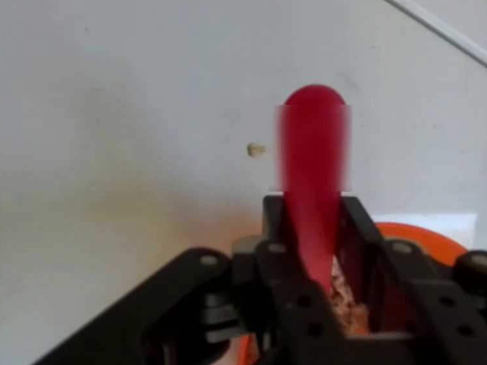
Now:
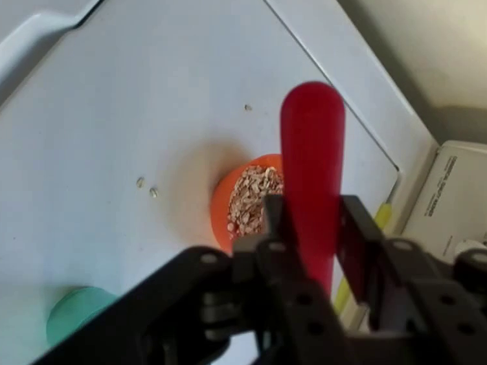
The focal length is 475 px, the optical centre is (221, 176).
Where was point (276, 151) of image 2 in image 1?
hidden
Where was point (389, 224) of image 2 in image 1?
out of view
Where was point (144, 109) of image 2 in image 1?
out of view
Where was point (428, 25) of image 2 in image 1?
out of view
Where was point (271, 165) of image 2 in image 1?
hidden
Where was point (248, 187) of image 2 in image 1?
hidden
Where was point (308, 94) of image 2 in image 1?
moved
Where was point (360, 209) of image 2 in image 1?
on the gripper
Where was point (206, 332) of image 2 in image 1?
on the gripper
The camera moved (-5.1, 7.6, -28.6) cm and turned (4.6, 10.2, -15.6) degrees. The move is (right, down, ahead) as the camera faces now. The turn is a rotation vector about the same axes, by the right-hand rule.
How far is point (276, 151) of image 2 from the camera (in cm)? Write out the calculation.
Match in image 1: hidden, so can't triangulate
Depth ≈ 53.1 cm
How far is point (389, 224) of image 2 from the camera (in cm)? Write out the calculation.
Match in image 1: out of view, so can't triangulate
Depth ≈ 64.3 cm
